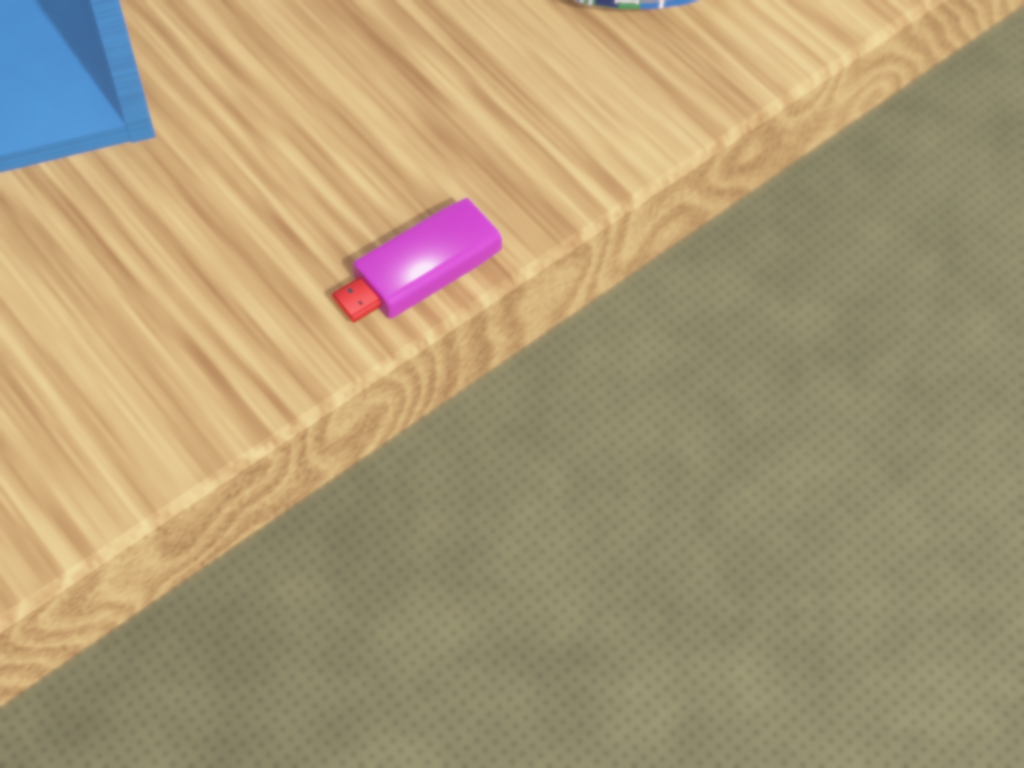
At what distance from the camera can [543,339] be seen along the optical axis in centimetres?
129.0

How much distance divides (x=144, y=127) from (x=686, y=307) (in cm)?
97.1

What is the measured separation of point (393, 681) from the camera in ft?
3.760

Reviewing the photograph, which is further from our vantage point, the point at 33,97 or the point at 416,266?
the point at 33,97

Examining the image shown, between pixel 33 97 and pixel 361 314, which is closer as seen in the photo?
pixel 361 314

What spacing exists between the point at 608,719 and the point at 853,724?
0.545ft

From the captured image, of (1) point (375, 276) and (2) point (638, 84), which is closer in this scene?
(1) point (375, 276)

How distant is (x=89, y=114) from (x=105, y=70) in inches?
0.50

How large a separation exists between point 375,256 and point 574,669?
84.5 centimetres

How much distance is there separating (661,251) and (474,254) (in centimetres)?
5.9

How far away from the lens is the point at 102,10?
1.079 ft

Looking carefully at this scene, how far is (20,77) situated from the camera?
14.38 inches

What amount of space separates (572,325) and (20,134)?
0.952m

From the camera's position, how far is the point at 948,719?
44.74 inches

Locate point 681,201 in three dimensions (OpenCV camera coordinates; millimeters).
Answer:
(38, -41, 371)

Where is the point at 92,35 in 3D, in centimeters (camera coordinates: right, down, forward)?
(-9.3, -7.7, 37.2)

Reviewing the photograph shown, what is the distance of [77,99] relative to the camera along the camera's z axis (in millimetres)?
362

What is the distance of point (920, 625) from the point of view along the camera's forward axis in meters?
1.171

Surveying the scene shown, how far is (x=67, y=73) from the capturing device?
366mm

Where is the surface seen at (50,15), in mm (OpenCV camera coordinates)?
(-103, -83, 375)

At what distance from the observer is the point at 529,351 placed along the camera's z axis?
1285mm
